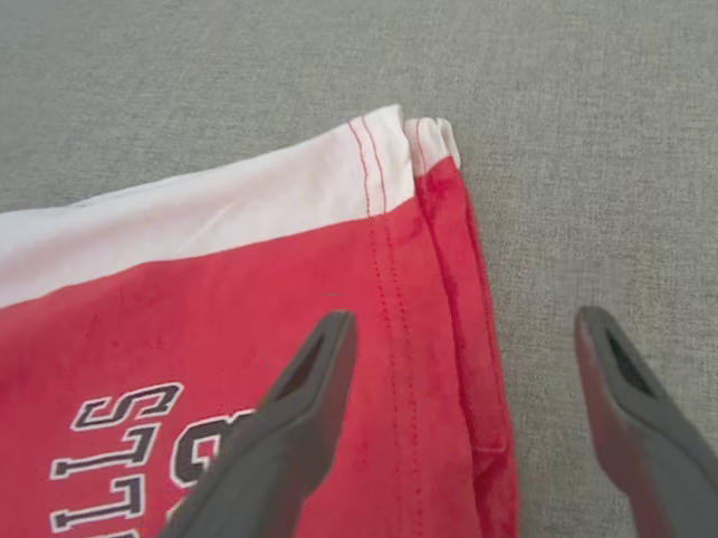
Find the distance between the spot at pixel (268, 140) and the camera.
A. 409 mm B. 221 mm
B
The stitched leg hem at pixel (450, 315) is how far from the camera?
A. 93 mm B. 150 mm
B
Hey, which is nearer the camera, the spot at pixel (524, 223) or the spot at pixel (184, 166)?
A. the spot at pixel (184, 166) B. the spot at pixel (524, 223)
B
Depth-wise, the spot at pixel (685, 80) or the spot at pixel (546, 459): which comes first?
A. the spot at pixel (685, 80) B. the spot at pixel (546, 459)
B
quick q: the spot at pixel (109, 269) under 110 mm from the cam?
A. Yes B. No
B
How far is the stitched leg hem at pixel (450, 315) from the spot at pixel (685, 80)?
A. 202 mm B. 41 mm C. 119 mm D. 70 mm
C
